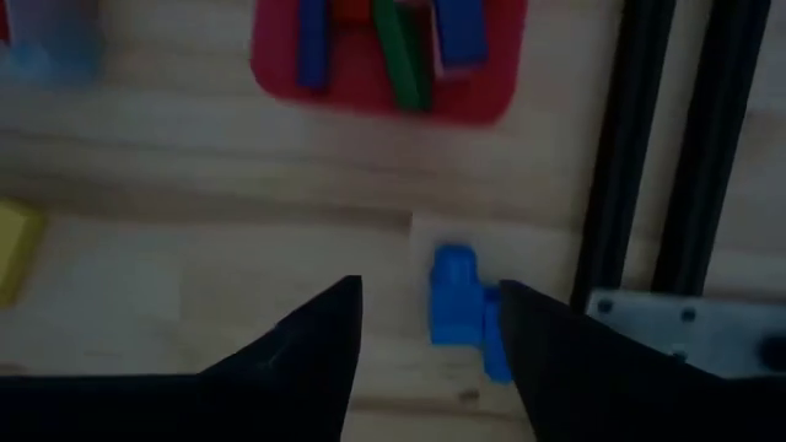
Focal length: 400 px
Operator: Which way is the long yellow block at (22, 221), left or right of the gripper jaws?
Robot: Horizontally, the long yellow block at (22, 221) is offset from the gripper to the left.
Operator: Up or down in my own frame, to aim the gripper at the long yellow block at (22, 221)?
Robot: To aim directly at the long yellow block at (22, 221), the end effector must shift, in its own frame, down.
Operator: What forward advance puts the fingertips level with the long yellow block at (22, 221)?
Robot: The approach depth from the fingertips to the long yellow block at (22, 221) is about 14.0cm.
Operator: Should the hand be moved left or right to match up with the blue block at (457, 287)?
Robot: For alignment with the blue block at (457, 287), the direction of travel is right.
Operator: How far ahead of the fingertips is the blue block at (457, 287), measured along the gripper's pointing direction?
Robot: To be level with the blue block at (457, 287), the gripper must still advance 12.1cm.
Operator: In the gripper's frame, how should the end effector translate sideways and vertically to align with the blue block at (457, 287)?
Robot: To line the gripper up with the blue block at (457, 287) in its own frame, it should move 2.6cm right and 6.8cm down.
